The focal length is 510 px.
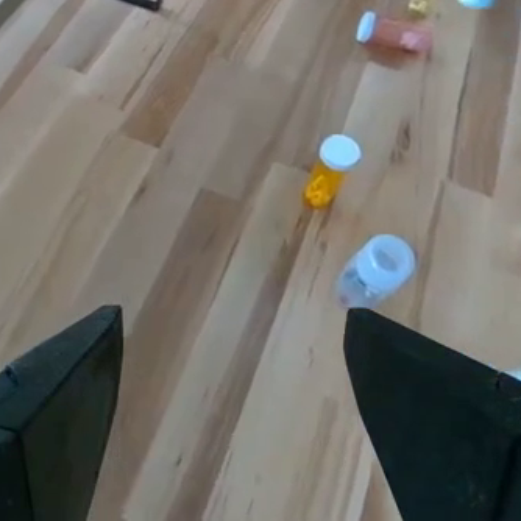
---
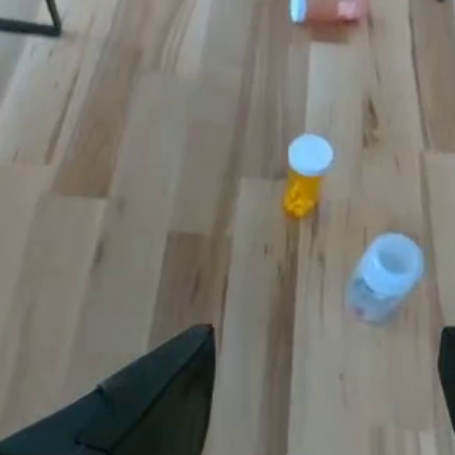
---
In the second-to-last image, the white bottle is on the right.
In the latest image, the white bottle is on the right.
